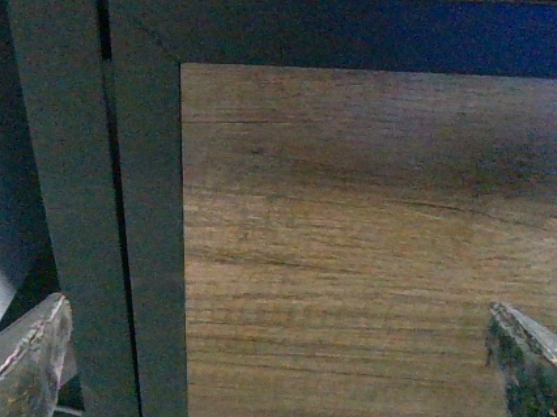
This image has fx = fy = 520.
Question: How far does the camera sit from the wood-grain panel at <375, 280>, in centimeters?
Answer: Maybe 27.0 centimeters.

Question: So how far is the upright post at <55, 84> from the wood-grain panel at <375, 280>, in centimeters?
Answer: It's about 17.7 centimeters.

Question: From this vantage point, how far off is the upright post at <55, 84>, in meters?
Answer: Roughly 0.204 meters from the viewpoint.

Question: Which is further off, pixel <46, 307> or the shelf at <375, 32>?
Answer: Probably the shelf at <375, 32>.

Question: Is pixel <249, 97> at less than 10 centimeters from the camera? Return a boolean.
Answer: false

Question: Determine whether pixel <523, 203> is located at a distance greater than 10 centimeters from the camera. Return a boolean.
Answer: true

